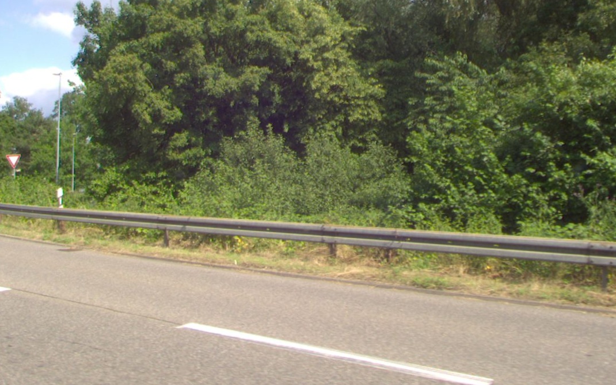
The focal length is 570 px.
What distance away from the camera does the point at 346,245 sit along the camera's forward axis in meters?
9.61

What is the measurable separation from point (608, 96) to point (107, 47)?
24560 millimetres

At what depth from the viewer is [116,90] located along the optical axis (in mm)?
21315

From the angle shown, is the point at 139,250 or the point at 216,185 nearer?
the point at 139,250

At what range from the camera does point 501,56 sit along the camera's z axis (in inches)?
972

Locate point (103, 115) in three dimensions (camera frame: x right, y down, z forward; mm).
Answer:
(-10527, -3802, 28271)

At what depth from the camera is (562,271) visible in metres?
8.81

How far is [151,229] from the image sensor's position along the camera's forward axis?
1258 cm

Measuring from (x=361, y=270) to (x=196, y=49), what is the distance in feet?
50.6

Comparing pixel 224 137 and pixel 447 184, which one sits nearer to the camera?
pixel 447 184

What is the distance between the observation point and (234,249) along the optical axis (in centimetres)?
1093

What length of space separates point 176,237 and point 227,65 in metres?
11.8

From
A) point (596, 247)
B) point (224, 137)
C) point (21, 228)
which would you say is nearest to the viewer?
point (596, 247)

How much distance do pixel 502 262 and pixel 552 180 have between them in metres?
2.89

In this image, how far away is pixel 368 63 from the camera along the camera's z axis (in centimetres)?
2694

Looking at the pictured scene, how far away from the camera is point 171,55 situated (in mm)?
24149

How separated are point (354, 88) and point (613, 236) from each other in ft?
57.7

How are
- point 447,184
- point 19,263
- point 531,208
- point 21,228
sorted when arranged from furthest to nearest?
point 21,228
point 447,184
point 531,208
point 19,263

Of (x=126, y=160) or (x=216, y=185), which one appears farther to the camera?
(x=126, y=160)

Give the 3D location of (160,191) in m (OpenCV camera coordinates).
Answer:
(-6.16, -0.01, 23.27)

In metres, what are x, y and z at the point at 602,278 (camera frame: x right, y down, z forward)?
(3.93, 1.09, 7.95)

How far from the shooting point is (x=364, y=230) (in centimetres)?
937

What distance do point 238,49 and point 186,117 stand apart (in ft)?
11.9
